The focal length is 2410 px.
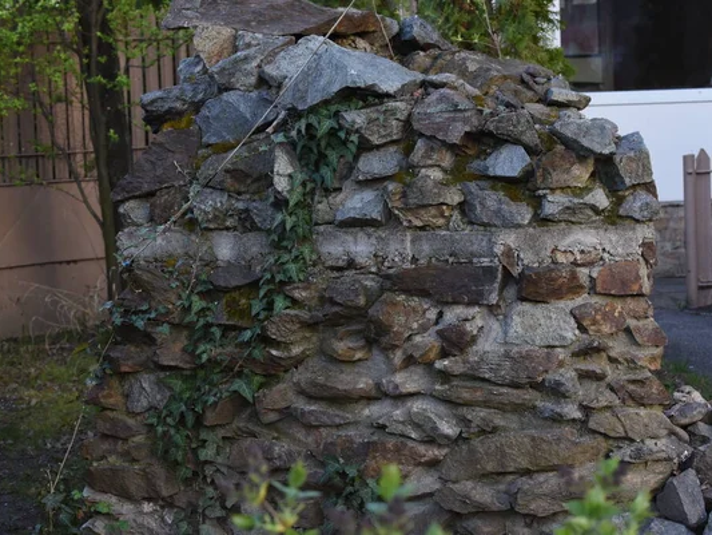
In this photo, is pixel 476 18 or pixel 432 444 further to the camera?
pixel 476 18

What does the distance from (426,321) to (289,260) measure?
22.7 inches

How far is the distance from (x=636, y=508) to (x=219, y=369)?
4621mm

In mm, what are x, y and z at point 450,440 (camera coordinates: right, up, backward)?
(309, -564, -7842)

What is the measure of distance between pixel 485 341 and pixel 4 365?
9.77 meters

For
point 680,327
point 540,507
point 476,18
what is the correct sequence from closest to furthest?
point 540,507 < point 476,18 < point 680,327

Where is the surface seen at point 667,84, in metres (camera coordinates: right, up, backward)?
(2.94, 1.72, -22.67)

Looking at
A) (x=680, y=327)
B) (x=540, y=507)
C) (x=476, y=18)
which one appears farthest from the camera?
(x=680, y=327)

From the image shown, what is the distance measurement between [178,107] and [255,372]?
49.8 inches

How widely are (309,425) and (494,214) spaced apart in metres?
1.00

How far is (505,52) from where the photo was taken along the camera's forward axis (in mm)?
11995

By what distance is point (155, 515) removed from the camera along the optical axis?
874 centimetres

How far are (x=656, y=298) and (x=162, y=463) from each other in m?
11.9

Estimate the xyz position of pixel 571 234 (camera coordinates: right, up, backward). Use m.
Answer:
(0.71, 0.11, -7.93)

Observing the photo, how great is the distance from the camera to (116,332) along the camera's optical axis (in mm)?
8912

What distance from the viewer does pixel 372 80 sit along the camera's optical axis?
8.23 meters

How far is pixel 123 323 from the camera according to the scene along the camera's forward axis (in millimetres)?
8849

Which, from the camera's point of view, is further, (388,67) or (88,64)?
(88,64)

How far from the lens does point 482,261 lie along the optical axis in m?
7.90

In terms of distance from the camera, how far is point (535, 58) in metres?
12.4

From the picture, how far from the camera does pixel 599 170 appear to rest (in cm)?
807

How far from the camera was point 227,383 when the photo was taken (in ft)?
27.9

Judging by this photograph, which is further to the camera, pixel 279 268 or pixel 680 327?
pixel 680 327
